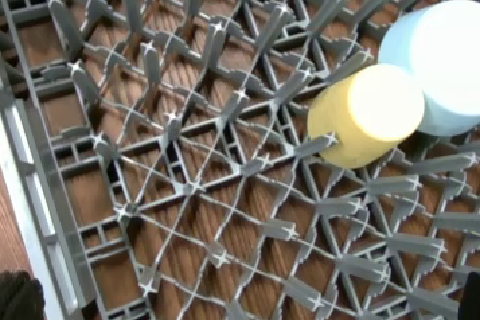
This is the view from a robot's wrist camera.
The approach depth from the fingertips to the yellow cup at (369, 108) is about 21.7 cm.
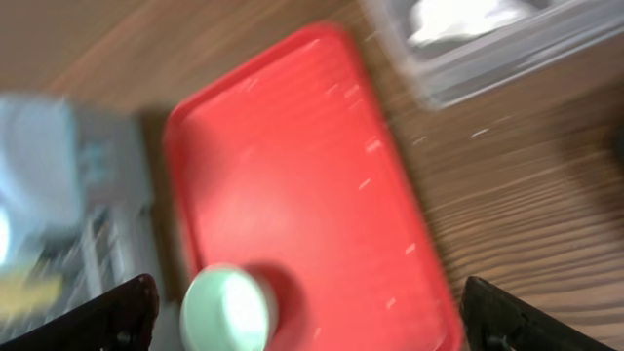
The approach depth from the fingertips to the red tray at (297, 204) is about 26.5 cm.
